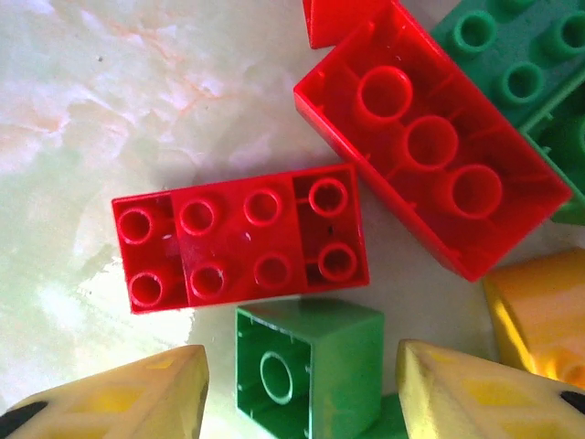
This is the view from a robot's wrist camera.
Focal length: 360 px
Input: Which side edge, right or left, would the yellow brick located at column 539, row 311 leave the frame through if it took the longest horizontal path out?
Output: left
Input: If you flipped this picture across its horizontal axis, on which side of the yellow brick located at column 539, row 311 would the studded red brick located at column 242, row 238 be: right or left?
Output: left
